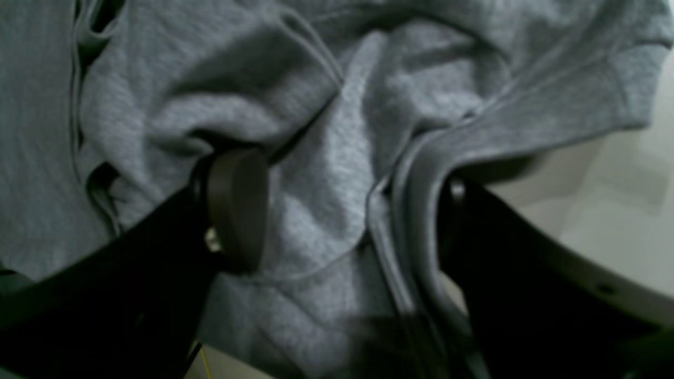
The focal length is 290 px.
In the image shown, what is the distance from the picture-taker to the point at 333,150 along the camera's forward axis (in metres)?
0.10

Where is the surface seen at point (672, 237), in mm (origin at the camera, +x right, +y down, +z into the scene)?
(101, 14, 86)

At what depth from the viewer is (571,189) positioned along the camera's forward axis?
0.09 m

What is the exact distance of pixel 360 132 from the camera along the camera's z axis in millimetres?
99

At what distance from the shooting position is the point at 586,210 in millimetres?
92

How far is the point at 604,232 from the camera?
0.09 meters

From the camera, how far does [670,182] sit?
83 millimetres

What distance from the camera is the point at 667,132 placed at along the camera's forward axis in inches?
3.18

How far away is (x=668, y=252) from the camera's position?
0.09 m

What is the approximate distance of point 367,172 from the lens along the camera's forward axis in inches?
3.86
